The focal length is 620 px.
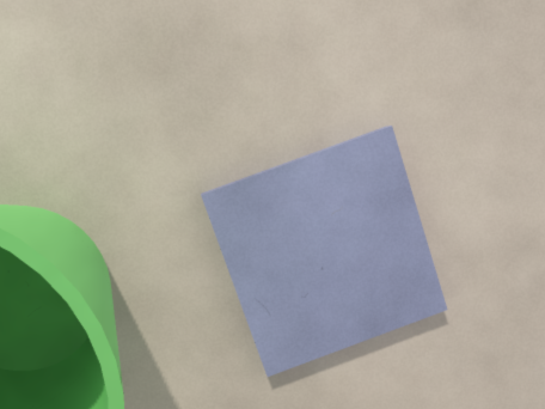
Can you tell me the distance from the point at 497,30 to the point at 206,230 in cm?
12.0

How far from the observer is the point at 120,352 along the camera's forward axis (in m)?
0.213

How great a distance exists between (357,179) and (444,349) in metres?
0.072

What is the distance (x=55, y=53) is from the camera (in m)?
0.199

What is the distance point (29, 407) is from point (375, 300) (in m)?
0.119

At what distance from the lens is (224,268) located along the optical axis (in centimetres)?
21.5

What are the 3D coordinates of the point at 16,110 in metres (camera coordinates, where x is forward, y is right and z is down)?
(0.199, -0.083, -0.031)

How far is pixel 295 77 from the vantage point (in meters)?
0.212

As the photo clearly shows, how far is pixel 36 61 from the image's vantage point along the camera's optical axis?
198mm

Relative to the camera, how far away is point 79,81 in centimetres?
20.1

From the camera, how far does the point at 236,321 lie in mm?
218

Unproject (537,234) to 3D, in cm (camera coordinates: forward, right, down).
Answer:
(23.1, 9.5, 1.1)

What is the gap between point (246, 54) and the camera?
0.684 ft
